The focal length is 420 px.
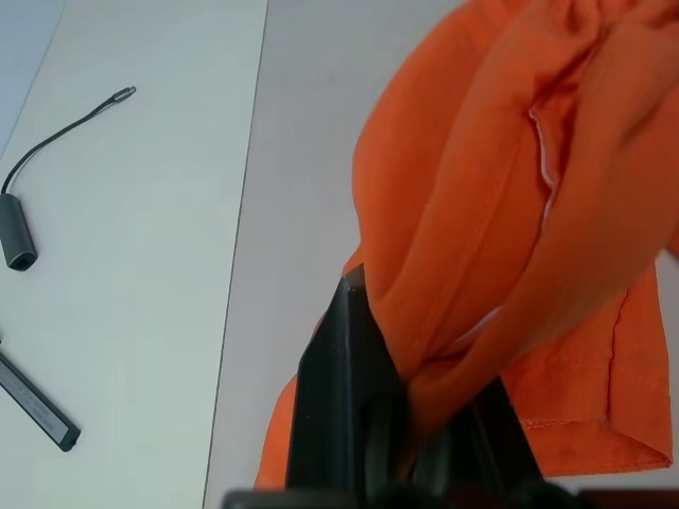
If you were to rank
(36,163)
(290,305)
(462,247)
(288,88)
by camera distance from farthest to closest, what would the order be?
(36,163), (288,88), (290,305), (462,247)

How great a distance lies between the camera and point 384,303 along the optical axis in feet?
0.208

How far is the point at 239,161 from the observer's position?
352 millimetres

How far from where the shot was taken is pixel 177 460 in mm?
267

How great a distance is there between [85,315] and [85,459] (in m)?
0.116

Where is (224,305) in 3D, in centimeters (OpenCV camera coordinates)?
(-8.1, 3.6, 30.1)

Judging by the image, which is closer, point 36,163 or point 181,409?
point 181,409

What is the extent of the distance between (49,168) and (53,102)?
0.384 ft

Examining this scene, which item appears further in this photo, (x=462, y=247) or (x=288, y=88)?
(x=288, y=88)

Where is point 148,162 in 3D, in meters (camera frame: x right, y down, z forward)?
(-0.182, -0.089, 0.401)

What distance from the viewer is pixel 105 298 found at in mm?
352

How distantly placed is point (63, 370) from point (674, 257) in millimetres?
418

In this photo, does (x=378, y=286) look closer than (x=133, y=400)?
Yes

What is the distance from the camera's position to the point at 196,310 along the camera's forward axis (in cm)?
30.9

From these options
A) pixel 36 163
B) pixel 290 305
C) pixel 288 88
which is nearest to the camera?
pixel 290 305

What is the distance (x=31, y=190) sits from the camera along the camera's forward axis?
0.463m

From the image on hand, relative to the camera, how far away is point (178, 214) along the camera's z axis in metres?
0.356

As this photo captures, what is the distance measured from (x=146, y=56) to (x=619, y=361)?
1.749ft

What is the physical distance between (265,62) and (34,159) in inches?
12.20

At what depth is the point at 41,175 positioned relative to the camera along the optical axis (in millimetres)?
467

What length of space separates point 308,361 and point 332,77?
329mm

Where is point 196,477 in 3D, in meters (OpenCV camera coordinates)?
(-0.087, 0.137, 0.256)

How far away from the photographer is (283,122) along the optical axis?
0.350 m
